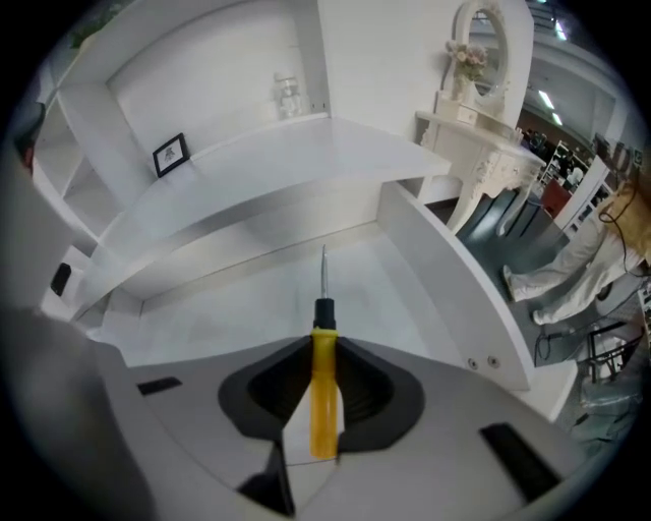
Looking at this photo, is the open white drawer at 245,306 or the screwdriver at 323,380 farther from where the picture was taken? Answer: The open white drawer
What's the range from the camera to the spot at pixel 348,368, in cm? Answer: Roughly 8.5 cm
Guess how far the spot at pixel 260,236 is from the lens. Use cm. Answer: Roughly 20.1 cm
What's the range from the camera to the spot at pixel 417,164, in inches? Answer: Roughly 4.8 in
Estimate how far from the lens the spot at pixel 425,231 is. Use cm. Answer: Roughly 15.7 cm
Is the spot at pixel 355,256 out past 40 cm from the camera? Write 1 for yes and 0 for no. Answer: 0
